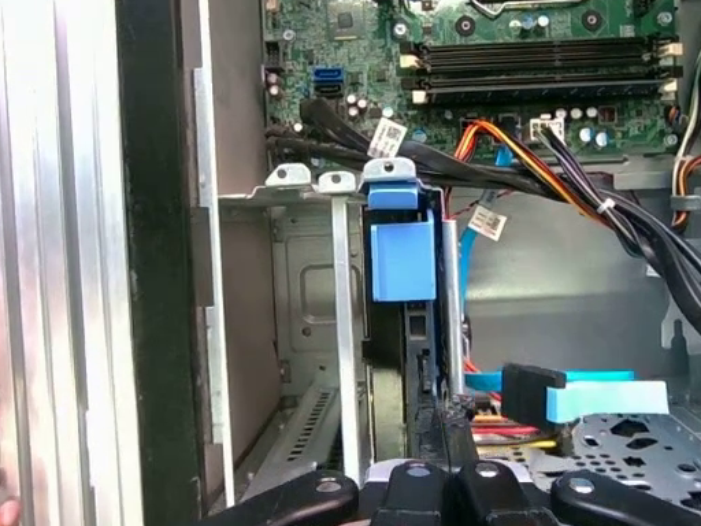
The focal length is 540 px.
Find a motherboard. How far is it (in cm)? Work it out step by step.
Pixel: (426, 8)
Opposite edges: (263, 21), (674, 21)
Size in the image = 674 - 263 = 411 px
Physical size ~ 24.5 cm
Depth = focal length * physical size / size in the image = 540 * 24.5 / 411 = 32.2 cm
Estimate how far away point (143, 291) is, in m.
0.167
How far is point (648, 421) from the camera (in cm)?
30.0
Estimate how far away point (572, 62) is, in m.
0.315
